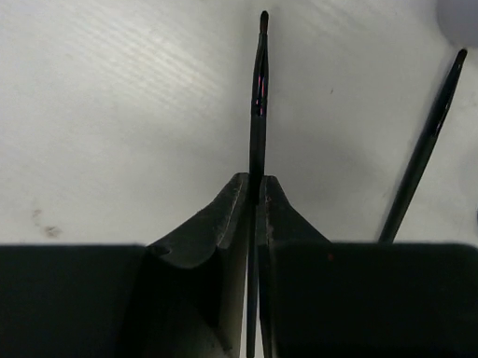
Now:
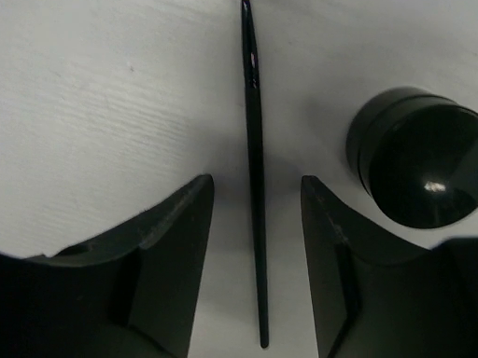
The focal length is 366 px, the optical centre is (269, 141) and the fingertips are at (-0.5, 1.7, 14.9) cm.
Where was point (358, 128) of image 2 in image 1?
out of view
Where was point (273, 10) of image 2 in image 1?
[474, 75]
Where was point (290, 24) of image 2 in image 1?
out of view
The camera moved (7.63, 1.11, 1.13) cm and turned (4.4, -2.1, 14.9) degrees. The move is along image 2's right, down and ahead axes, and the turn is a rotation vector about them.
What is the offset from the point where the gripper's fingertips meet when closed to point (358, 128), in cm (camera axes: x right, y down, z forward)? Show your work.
Same point in image 1: out of view, so can't triangulate
Depth by eye ~ 13.7 cm
Right of the camera = (x - centre x) * depth / focal length = (358 - 269) * 13.7 / 366 = 3.3 cm
Down from the camera = (y - centre y) * depth / focal length = (128 - 141) * 13.7 / 366 = -0.5 cm
Offset = (right, down, depth) - fingertips = (3.3, -0.5, 13.7) - (-0.5, 1.7, 14.9) = (3.8, -2.2, -1.2) cm
Is that point where the fingertips would close? no
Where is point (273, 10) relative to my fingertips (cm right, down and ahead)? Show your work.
Same point in image 1: (474, 75)
Lens distortion: small
Corrected for the turn = (474, 75) rotated by (-4.4, 2.1, -14.9) degrees = (468, 50)
Shift in x = 468 - 273 = 195 px
Pixels from centre = 468 - 269 = 199 px
Depth = (focal length * move right - pixels from centre * move ahead) / shift = (366 * 7.63 - 199 * 1.13) / 195 = (2792.58 - 224.87) / 195 = 2567.71 / 195 = 13.2 cm
Right of the camera = (x - centre x) * depth / focal length = (273 - 269) * 13.2 / 366 = 0.1 cm
Down from the camera = (y - centre y) * depth / focal length = (10 - 141) * 13.2 / 366 = -4.7 cm
Offset = (right, down, depth) - fingertips = (0.1, -4.7, 13.2) - (-0.5, 1.7, 14.9) = (0.6, -6.4, -1.7) cm
Is that point where the fingertips would close? no
